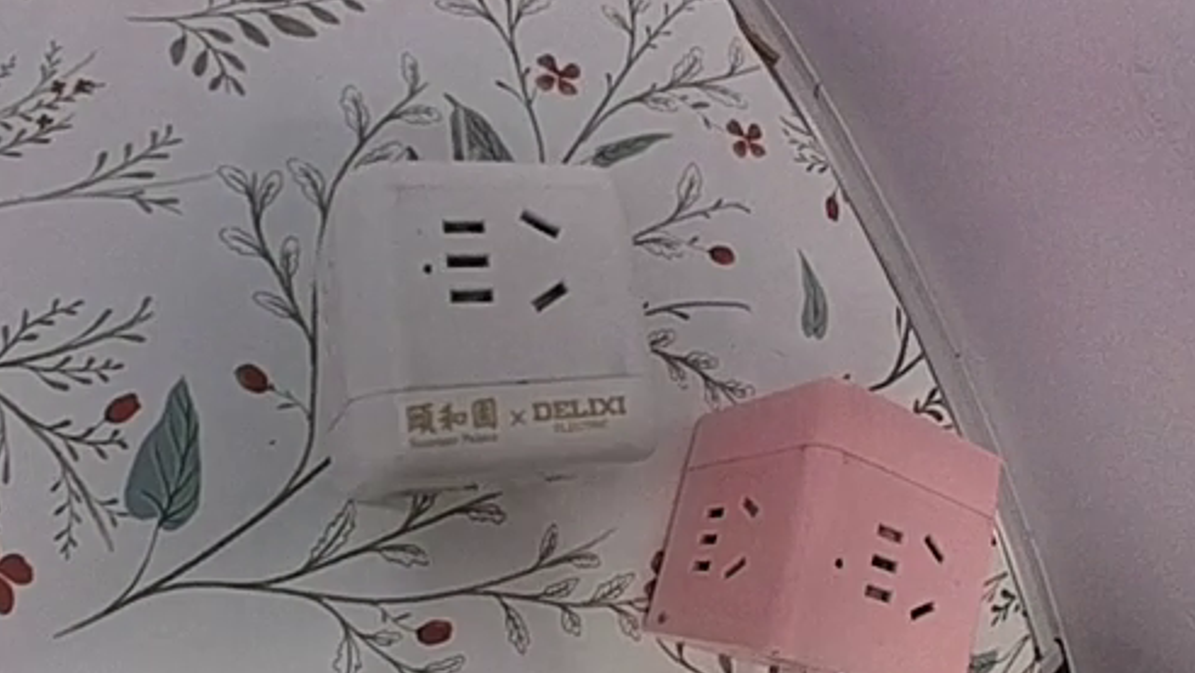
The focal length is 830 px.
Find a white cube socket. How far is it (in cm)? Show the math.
Position in the image: (479, 312)
Endpoints: (462, 164), (497, 480)
Size in the image = sqrt((497 - 462)**2 + (480 - 164)**2) = 318 px
True size ~ 5.6 cm
Depth = focal length * true size / size in the image = 830 * 5.6 / 318 = 14.6 cm
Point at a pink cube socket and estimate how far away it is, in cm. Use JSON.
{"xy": [827, 550], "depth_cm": 15.0}
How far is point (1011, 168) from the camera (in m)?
0.235
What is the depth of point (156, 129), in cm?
18.7
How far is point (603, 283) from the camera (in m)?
0.148
